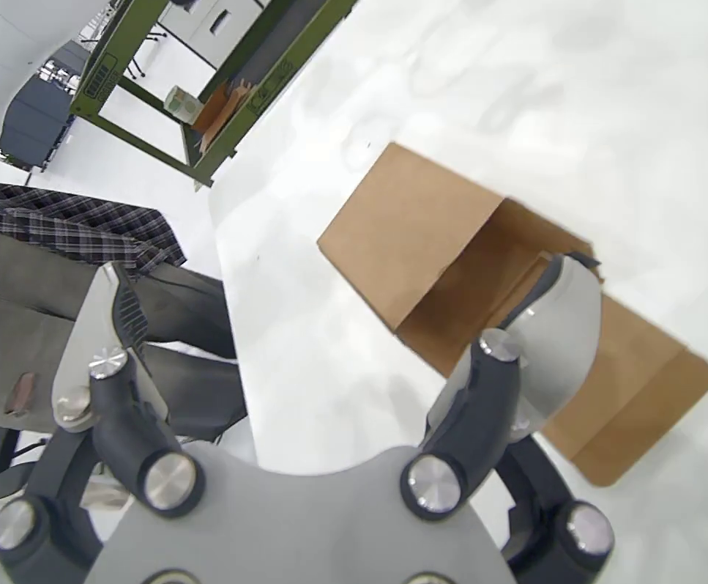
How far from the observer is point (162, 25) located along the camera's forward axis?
3.771 feet

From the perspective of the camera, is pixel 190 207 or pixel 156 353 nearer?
pixel 156 353

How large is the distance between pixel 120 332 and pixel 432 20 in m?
0.38

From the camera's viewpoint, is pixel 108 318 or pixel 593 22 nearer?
pixel 108 318

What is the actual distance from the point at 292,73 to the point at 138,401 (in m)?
0.88

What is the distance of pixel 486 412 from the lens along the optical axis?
0.08m

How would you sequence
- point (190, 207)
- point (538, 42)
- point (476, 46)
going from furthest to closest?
point (190, 207), point (476, 46), point (538, 42)

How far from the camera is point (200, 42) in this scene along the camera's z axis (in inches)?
48.48

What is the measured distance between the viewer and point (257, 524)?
0.196 ft

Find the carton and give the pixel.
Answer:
(417, 227)

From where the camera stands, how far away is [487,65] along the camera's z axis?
0.27 metres

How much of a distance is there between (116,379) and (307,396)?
0.25 m

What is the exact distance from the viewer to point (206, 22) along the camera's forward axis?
119.2 centimetres

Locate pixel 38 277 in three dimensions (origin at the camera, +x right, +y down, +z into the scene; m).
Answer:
(-0.489, -0.017, 0.487)

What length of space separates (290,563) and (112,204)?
73.2 cm

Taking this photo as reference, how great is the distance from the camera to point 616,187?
0.20 meters

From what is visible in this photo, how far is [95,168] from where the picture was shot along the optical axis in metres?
2.95

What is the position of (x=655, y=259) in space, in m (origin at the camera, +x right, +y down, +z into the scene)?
(0.161, -0.017, 0.191)
